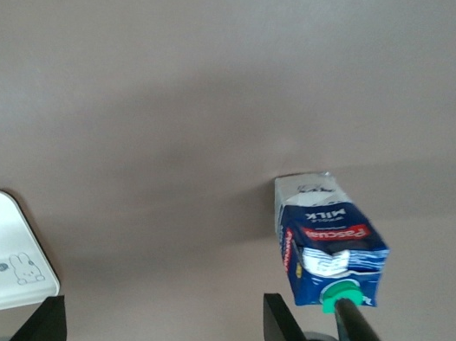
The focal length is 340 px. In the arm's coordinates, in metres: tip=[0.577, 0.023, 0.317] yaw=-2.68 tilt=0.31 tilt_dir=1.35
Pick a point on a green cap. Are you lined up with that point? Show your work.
Green cap: pixel (347, 289)
Going straight down, the gripper lands at: (222, 143)
Error right in the image ~ 0.121 m
Error up in the image ~ -0.067 m
Image right, in the arm's axes = (cos(yaw), sin(yaw)) = (cos(-2.68), sin(-2.68)) = (-0.895, -0.445)
Image up, in the arm's axes = (-sin(yaw), cos(yaw)) = (0.445, -0.895)
Move = error right * image right + error up * image up = 0.121 * (-0.895, -0.445) + (-0.067) * (0.445, -0.895) = (-0.138, 0.006) m
Goal = tip + move = (0.577, 0.023) + (-0.138, 0.006) = (0.439, 0.029) m
Distance to move = sqrt((-0.138)**2 + 0.006**2) = 0.138 m
Lined up (within 0.02 m)? 0.138 >= 0.02, so no
